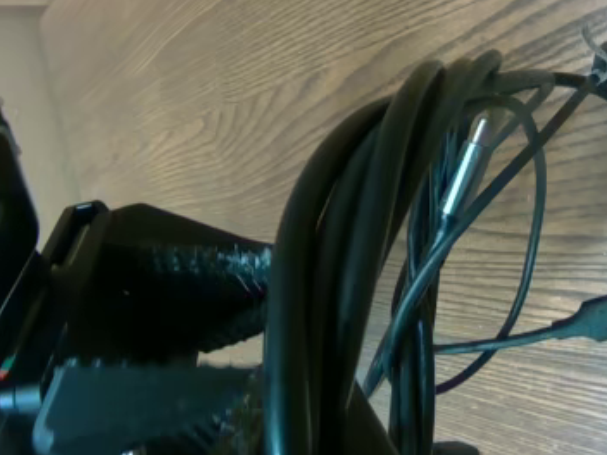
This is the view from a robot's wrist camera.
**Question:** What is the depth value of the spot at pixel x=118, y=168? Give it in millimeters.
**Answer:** 765 millimeters.

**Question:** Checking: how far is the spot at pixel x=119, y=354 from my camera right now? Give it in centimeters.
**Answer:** 18.1 centimeters.

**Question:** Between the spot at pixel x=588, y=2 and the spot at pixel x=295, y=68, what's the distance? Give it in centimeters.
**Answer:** 22.3 centimeters.

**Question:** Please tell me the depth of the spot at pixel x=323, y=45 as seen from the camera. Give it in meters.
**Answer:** 0.391 meters.

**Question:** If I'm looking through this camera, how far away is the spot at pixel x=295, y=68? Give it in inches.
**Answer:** 16.6 inches.

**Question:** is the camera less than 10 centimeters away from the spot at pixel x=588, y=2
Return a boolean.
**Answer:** False

